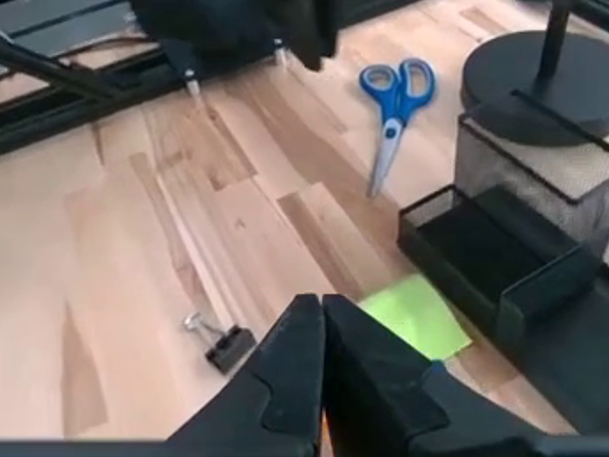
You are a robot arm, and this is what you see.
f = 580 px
Question: Which is closer: pixel (592,119), pixel (409,34)?
Answer: pixel (592,119)

Question: Find the real distance, not the image one, between pixel (23,314) and pixel (362,240).
Answer: roughly 27.7 cm

Question: From where this photo was taken, how far away is pixel (227,337)?
Answer: roughly 40.8 cm

